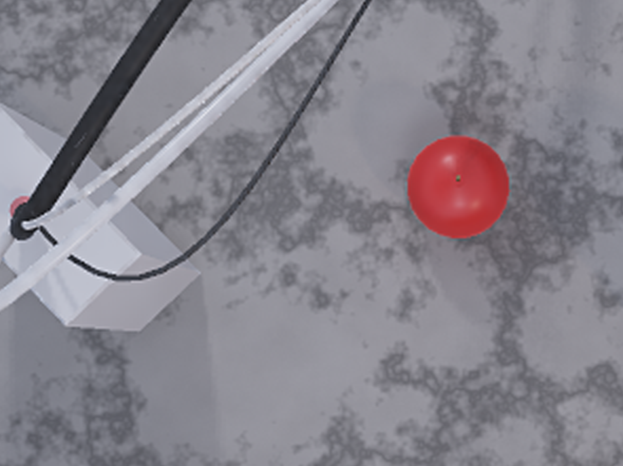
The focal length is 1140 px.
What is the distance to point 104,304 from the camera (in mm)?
685

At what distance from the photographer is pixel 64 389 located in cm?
81.0

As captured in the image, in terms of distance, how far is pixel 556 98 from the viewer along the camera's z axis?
2.585 feet

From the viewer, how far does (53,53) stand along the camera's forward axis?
83.6 cm
